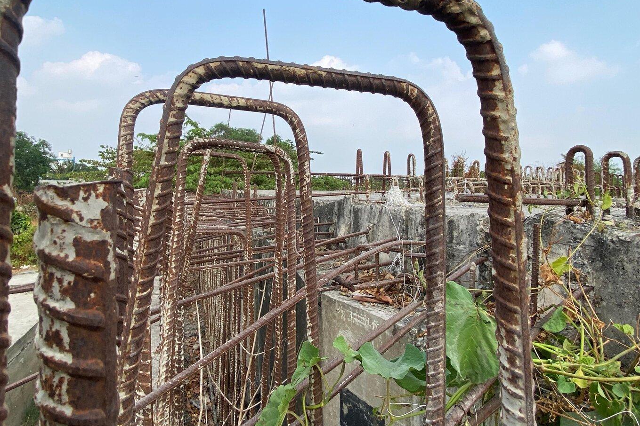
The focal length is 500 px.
**Question:** 4.2 cm wide hole, the bent rebar loop at (x=587, y=173) pass or not
Answer yes or no.
**Answer:** no

**Question:** How long is the bent rebar loop at (x=587, y=173) please in cm?
**Answer:** Maybe 24 cm.

**Question:** Need depth of the bent rebar loop at (x=587, y=173) from the camera. Give it in cm.
**Answer:** 159 cm from the camera.

